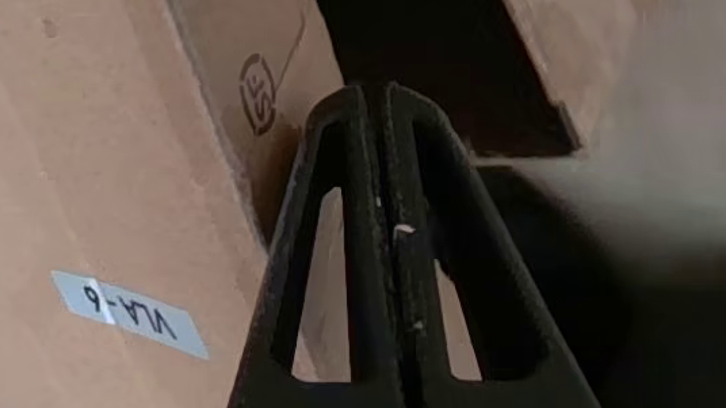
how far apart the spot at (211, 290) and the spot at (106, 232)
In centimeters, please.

2.4cm.

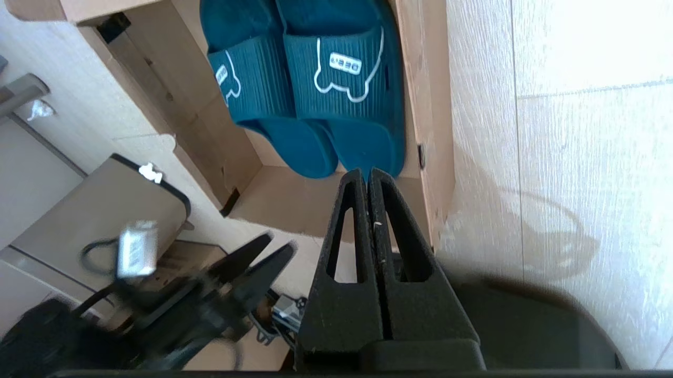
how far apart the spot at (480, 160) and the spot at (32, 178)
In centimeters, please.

127.9cm.

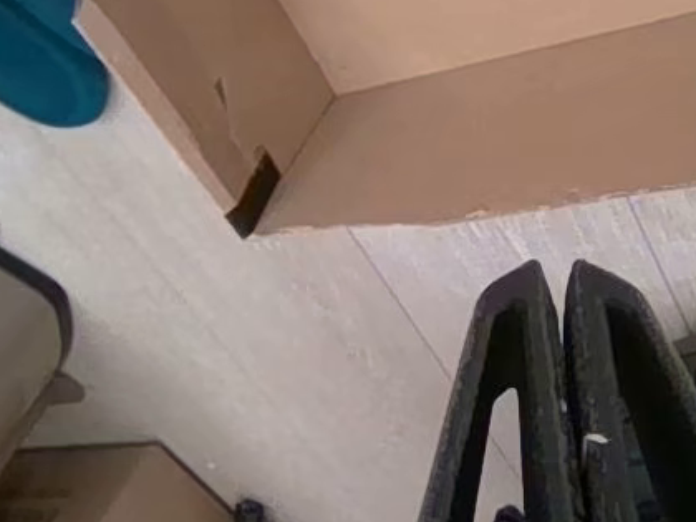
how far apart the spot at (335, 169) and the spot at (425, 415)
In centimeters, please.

37.7cm.

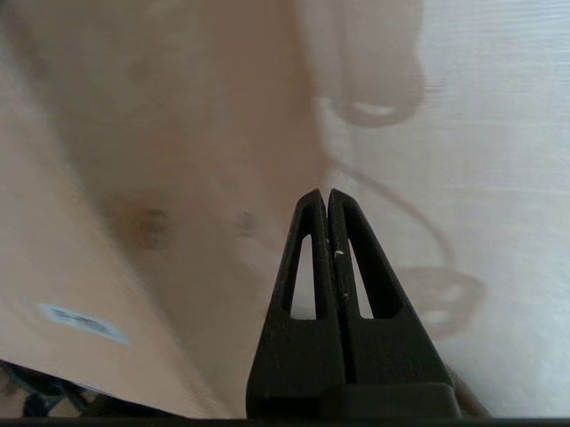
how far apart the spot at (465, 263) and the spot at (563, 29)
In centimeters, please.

16.4cm.

